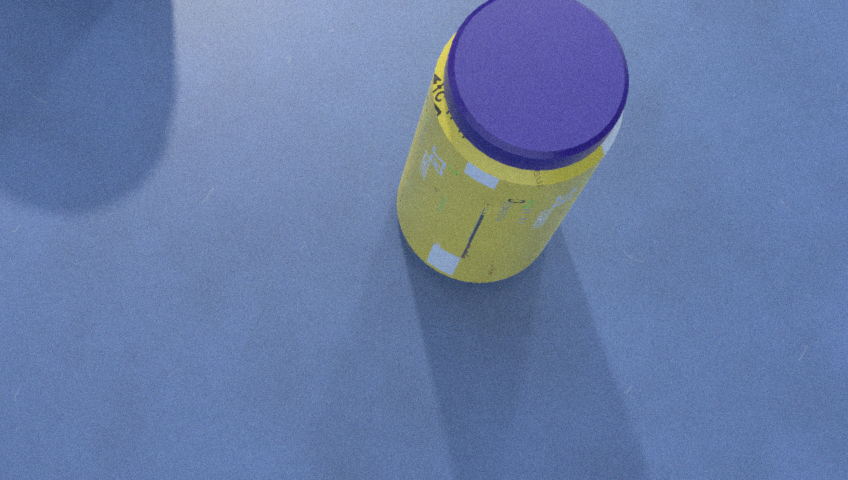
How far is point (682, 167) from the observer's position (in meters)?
0.662

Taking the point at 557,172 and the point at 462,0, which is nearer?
the point at 557,172

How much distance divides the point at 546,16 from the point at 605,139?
4.6cm

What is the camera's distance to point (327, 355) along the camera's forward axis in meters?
0.617

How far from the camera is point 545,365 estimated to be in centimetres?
62.7

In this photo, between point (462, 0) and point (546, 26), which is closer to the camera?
point (546, 26)

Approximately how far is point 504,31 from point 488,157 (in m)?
0.043

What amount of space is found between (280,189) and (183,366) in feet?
0.280

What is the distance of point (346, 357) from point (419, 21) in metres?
0.156

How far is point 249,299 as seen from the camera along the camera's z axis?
0.620m

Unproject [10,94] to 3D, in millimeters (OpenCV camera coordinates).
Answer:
(-174, -61, 635)

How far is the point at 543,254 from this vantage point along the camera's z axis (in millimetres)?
642

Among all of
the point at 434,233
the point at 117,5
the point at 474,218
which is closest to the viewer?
the point at 474,218

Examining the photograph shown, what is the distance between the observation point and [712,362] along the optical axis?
63.6 centimetres

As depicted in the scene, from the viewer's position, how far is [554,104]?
50.3 centimetres

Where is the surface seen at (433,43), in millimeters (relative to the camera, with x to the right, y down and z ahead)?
(4, -86, 666)

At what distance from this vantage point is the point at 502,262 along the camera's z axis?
1.977ft
